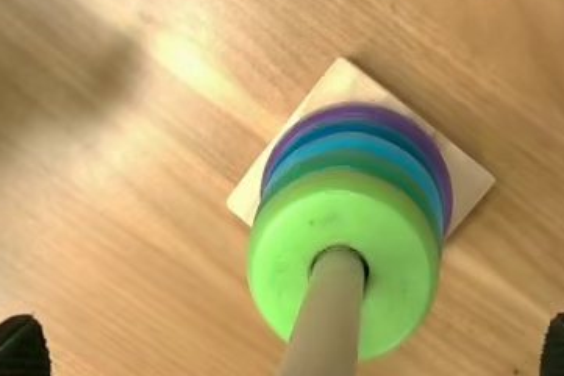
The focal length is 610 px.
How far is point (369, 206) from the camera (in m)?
0.161
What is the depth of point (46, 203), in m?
0.302
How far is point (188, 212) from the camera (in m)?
0.292
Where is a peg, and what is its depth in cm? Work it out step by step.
Pixel: (338, 337)
Endpoints: (287, 346), (357, 356)
Span in the image = √((357 - 287)² + (356 - 346)²) = 71 px
Actual span ≈ 1.4 cm
Depth = focal length × actual span / span in the image = 610 × 1.4 / 71 = 12.0 cm
